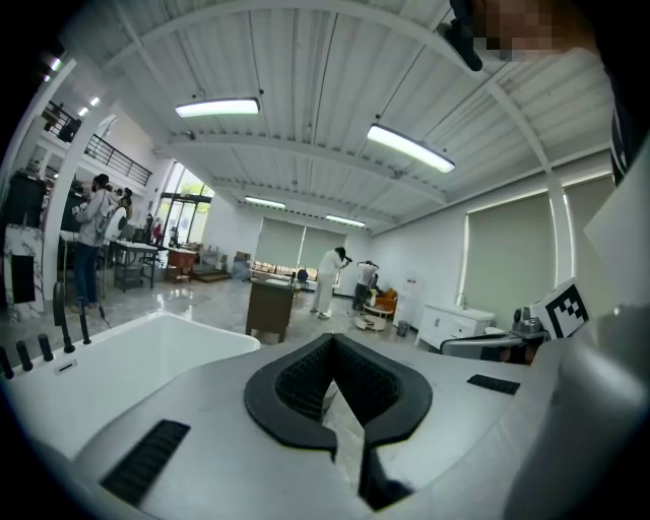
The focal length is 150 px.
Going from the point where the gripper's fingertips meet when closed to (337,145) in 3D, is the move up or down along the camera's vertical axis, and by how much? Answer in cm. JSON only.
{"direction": "up", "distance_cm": 180.0}

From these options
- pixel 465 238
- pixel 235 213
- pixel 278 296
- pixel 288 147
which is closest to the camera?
pixel 278 296

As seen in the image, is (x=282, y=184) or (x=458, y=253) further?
(x=282, y=184)

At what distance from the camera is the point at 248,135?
1.888m

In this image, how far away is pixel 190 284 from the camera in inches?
114.32

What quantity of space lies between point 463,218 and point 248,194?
5.521m

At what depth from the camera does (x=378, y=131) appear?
4.272 feet

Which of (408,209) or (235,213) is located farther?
(235,213)

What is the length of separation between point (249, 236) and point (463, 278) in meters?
5.907

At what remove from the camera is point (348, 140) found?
6.246ft

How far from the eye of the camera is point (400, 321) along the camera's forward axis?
282.0 centimetres

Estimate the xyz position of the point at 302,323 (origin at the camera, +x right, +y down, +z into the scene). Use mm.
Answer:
(-514, 1126, 2606)

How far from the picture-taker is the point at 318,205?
158.55 inches

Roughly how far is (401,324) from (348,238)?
342.0 centimetres

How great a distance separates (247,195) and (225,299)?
10.305ft

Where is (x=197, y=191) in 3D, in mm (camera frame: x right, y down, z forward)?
(-4997, -2581, 4441)

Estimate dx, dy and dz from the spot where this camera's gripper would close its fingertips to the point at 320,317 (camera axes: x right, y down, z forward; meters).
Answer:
(-0.229, 1.138, 2.987)

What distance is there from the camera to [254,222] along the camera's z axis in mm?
4927

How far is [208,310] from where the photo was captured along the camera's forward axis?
2.061m

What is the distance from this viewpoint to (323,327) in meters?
2.620

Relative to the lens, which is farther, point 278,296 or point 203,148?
point 203,148

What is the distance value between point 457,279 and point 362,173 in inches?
104.91

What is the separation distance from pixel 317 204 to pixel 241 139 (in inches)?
95.49

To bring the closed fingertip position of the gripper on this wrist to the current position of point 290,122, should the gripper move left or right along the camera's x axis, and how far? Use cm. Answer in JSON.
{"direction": "left", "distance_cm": 55.8}

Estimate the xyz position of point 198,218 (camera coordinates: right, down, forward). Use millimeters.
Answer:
(-4819, -1508, 4516)

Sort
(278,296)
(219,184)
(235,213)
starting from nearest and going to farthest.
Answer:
(278,296), (219,184), (235,213)

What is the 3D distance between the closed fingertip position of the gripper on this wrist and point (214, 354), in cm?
105.0
